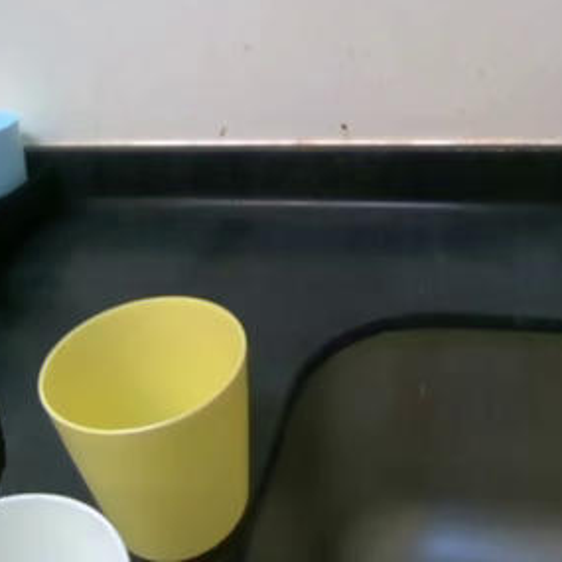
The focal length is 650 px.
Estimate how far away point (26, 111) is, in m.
0.56
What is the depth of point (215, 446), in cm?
22.7
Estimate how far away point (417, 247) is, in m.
0.45
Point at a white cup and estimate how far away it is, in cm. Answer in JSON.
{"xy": [44, 529], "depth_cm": 18.7}
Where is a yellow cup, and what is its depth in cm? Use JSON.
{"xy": [140, 377], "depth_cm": 27.1}
